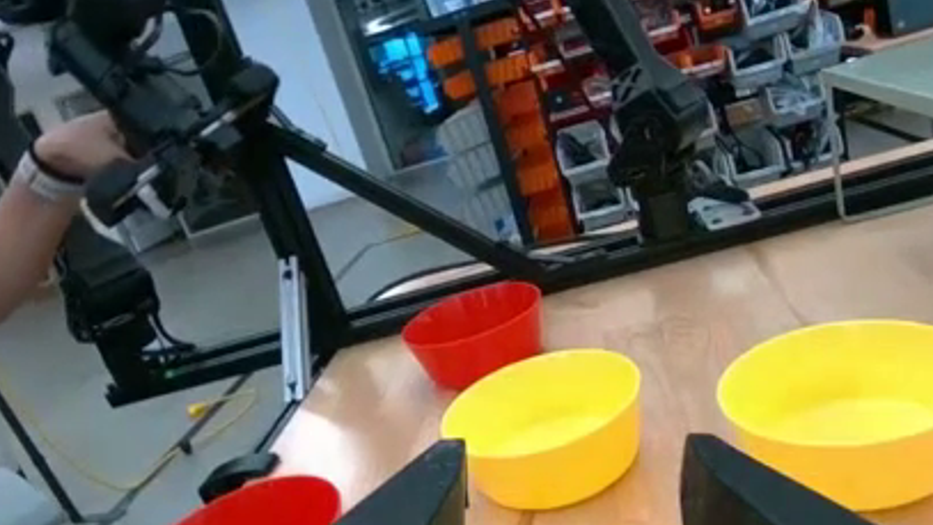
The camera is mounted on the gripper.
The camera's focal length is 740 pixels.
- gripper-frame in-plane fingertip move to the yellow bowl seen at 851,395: 18.4cm right and 11.6cm down.
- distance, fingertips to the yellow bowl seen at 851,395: 34.9cm.
